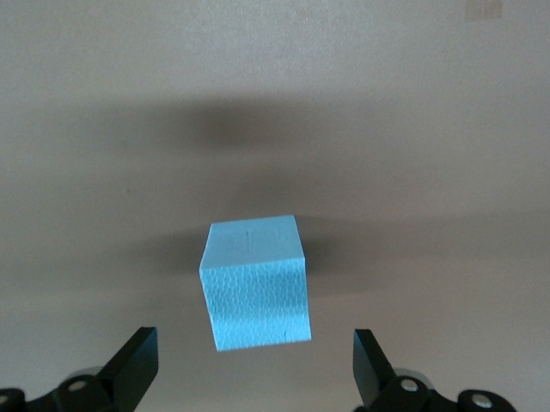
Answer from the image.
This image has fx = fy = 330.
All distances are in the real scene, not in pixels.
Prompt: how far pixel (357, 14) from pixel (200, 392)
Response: approx. 328 mm

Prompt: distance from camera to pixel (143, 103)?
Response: approx. 203 mm

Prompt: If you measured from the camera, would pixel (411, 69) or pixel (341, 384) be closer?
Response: pixel (411, 69)

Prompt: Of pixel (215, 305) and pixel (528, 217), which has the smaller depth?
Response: pixel (215, 305)

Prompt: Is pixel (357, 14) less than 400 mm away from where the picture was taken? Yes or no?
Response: yes

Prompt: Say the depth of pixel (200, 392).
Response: approx. 307 mm

